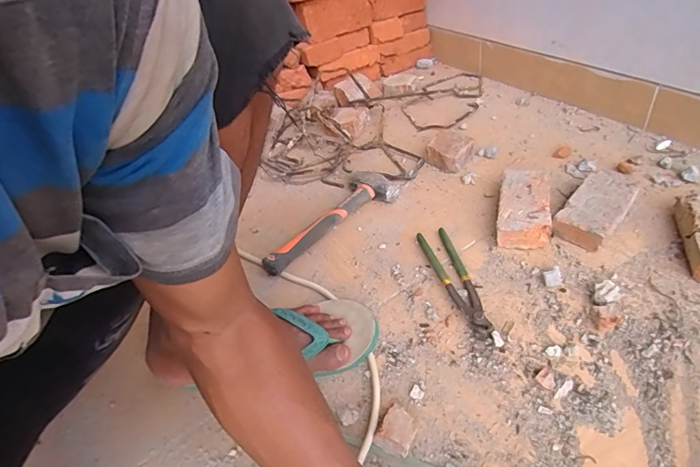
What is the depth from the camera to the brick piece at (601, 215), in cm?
69.3
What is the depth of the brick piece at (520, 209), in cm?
71.4
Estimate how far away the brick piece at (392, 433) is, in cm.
46.4
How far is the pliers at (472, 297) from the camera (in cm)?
62.7
